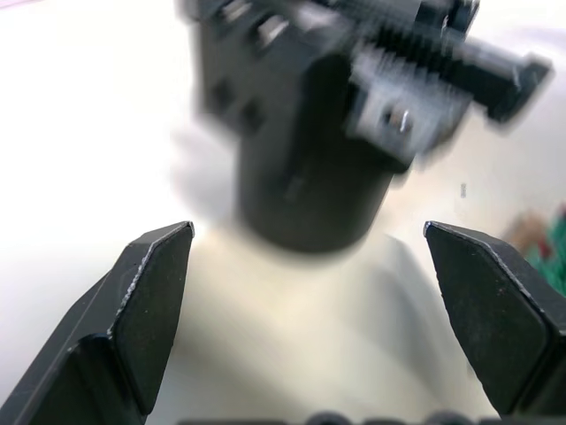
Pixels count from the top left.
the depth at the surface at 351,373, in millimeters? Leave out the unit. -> 85
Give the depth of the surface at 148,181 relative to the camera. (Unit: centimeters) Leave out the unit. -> 11.8
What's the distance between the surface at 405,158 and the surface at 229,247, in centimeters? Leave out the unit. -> 6.0
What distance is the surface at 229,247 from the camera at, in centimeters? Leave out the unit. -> 10.6
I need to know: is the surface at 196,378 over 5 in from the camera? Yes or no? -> no
